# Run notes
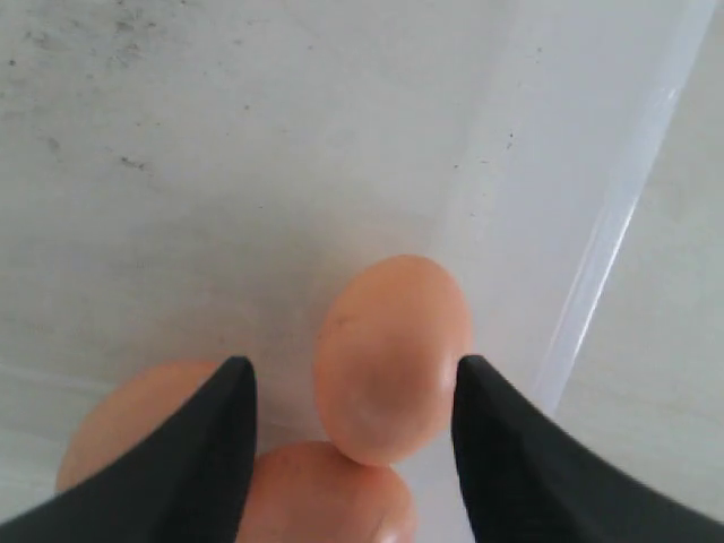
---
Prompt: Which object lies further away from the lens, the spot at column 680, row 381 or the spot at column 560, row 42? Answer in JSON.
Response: {"estimate": "spot at column 680, row 381"}

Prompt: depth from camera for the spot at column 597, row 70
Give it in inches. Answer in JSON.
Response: {"estimate_in": 6.6}

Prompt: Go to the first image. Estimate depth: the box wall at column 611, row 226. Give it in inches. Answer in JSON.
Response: {"estimate_in": 7.1}

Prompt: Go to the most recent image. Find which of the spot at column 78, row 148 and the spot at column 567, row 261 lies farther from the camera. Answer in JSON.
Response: {"estimate": "spot at column 567, row 261"}

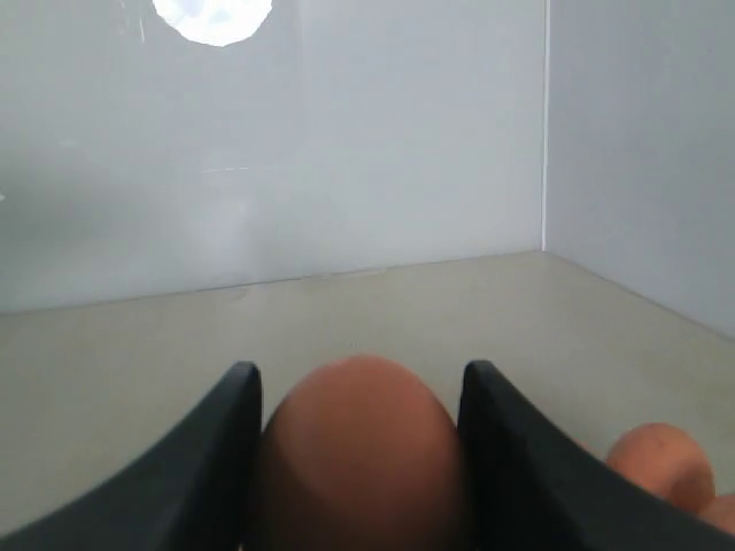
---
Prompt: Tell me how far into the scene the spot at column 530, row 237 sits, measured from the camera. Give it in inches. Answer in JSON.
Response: {"estimate_in": 29.4}

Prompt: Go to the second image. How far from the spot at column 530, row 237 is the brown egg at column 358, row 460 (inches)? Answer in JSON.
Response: {"estimate_in": 27.4}

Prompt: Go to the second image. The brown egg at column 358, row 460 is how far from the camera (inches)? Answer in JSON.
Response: {"estimate_in": 3.4}

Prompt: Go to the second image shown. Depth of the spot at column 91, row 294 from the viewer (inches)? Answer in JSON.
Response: {"estimate_in": 26.2}

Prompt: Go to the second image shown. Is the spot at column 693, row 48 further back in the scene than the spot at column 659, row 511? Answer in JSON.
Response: {"estimate": true}

